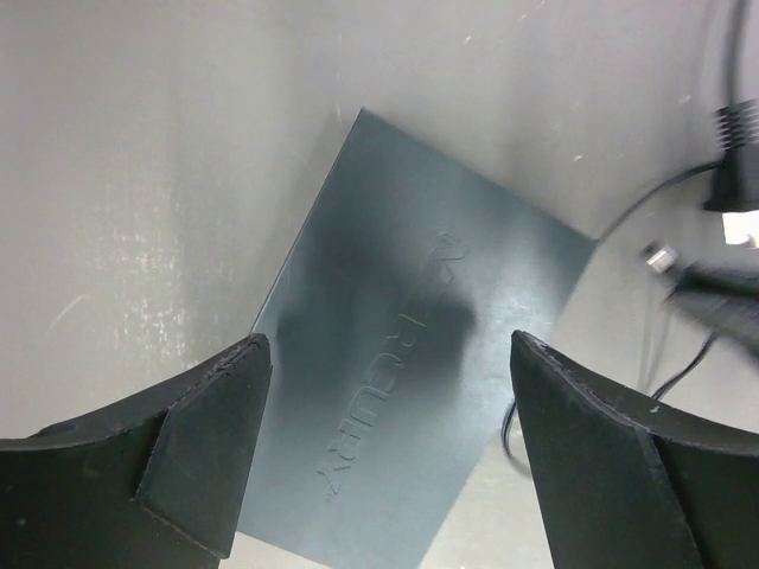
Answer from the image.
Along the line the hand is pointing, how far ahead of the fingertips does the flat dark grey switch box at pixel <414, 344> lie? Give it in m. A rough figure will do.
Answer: around 0.01 m
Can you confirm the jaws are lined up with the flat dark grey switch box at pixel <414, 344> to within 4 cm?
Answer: yep
